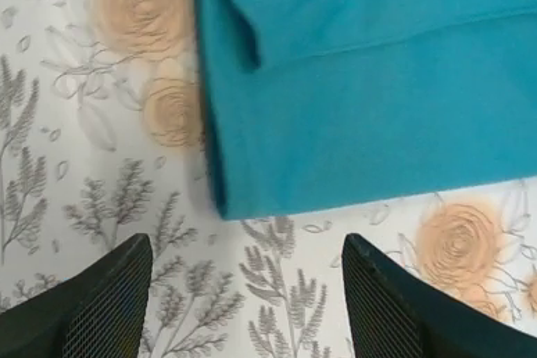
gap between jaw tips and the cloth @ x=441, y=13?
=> about 147 mm
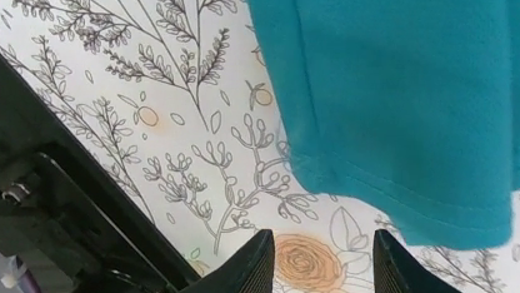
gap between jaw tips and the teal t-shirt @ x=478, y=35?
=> about 72 mm
